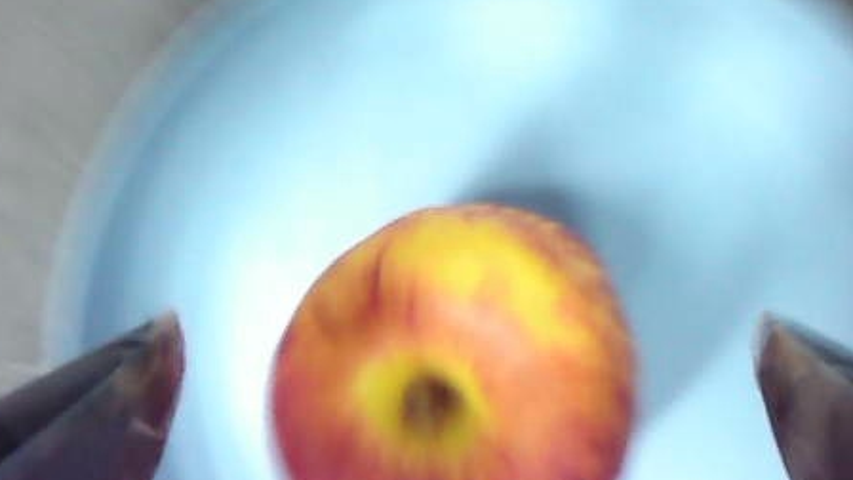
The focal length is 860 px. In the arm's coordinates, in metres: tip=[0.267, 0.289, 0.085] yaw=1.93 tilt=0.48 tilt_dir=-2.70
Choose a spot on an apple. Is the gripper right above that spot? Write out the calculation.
Apple: pixel (450, 383)
Going straight down, the gripper lands at: (473, 336)
Gap right in the image ≈ -0.004 m
Gap up in the image ≈ -0.007 m
Image right, in the arm's axes = (cos(yaw), sin(yaw)) = (cos(1.93), sin(1.93)) = (-0.352, 0.936)
Image up, in the arm's axes = (-sin(yaw), cos(yaw)) = (-0.936, -0.352)
Move = gap right * image right + gap up * image up = -0.004 * (-0.352, 0.936) + (-0.007) * (-0.936, -0.352) = (0.008, -0.001) m
New position = tip + move = (0.267, 0.289) + (0.008, -0.001) = (0.275, 0.288) m
Distance to move = sqrt(0.008^2 + (-0.001)^2) = 0.008 m
Lined up (within 0.02 m)? 0.008 < 0.02, so yes
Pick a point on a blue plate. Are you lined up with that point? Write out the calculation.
Blue plate: pixel (764, 155)
Going straight down, the gripper lands at: (473, 336)
Gap right in the image ≈ 0.065 m
Gap up in the image ≈ 0.037 m
Image right, in the arm's axes = (cos(yaw), sin(yaw)) = (cos(1.93), sin(1.93)) = (-0.352, 0.936)
Image up, in the arm's axes = (-sin(yaw), cos(yaw)) = (-0.936, -0.352)
Move = gap right * image right + gap up * image up = 0.065 * (-0.352, 0.936) + 0.037 * (-0.936, -0.352) = (-0.058, 0.048) m
New position = tip + move = (0.267, 0.289) + (-0.058, 0.048) = (0.209, 0.337) m
Distance to move = sqrt((-0.058)^2 + 0.048^2) = 0.075 m
Lined up (within 0.02 m)? 0.075 >= 0.02, so no
